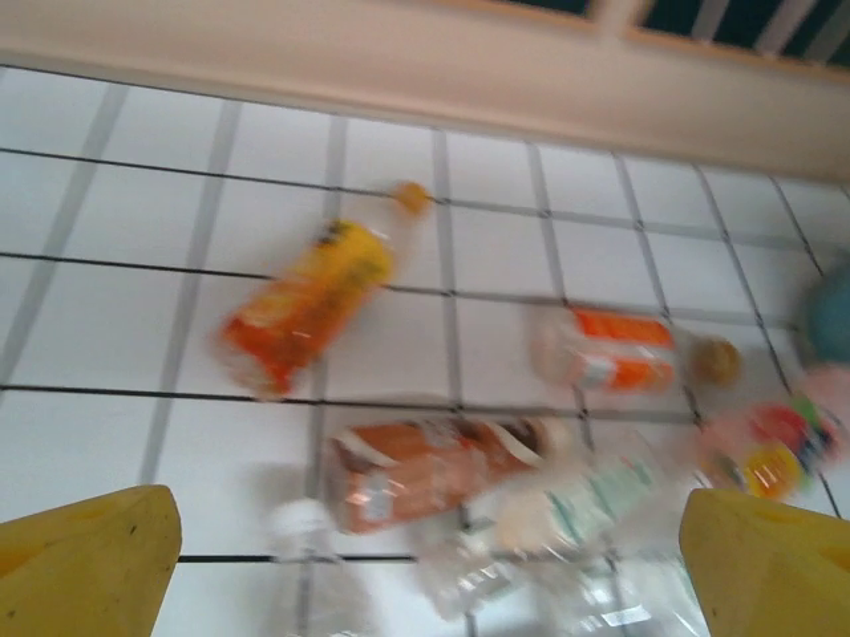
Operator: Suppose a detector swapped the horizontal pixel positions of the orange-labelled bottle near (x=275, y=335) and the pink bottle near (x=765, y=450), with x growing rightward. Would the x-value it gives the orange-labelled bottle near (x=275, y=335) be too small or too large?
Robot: Too large.
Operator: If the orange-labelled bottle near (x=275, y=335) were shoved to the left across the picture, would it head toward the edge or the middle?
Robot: The edge.
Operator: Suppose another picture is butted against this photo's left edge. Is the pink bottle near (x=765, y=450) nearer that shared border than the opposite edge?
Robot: No.
